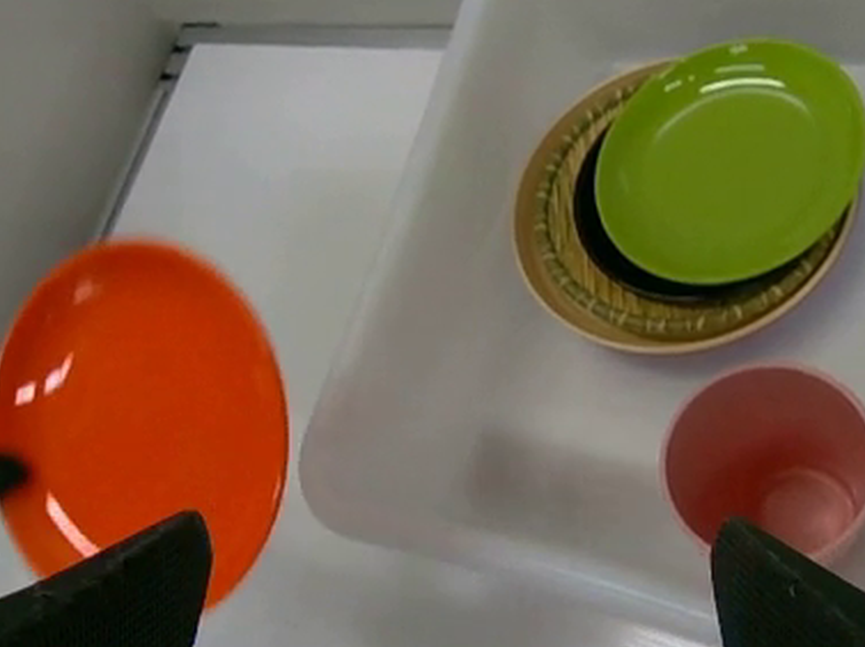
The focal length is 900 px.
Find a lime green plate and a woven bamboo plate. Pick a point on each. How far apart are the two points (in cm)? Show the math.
Lime green plate: at (730, 161), depth ≈ 50.8 cm
Woven bamboo plate: at (567, 281), depth ≈ 52.6 cm
Gap across the image ≈ 11.2 cm
Depth gap = 52.6 − 50.8 = 1.8 cm
Straight-line distance = √(gap across the image² + depth gap²) = √(11.2² + 1.8²) = 11.3 cm
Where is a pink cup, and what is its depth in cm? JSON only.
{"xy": [772, 446], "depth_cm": 44.3}
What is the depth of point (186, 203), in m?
0.744
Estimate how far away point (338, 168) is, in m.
0.687
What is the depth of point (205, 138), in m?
0.759
